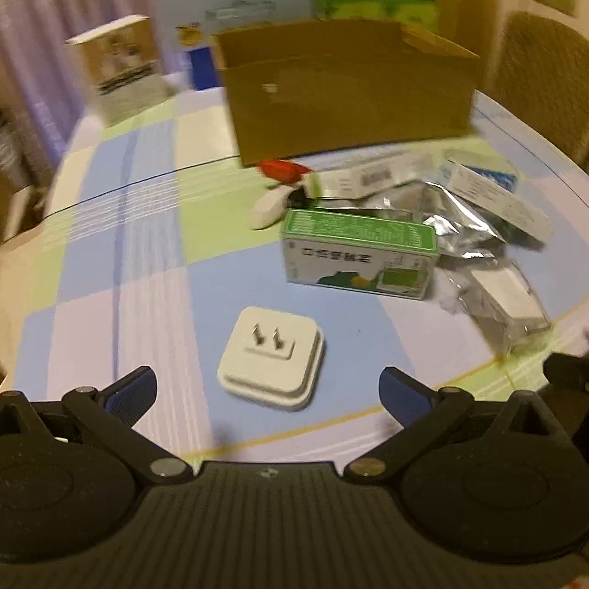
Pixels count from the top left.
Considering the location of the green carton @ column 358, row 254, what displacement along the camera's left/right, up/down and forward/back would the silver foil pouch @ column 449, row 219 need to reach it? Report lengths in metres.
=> left by 0.094, down by 0.036 and back by 0.026
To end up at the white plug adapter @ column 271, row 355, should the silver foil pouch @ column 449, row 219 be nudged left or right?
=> left
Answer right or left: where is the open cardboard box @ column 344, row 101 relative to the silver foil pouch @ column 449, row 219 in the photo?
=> left
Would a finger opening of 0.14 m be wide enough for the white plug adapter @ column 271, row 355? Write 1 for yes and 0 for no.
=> 1
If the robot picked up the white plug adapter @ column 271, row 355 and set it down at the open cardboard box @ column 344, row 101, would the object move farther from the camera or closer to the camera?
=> farther
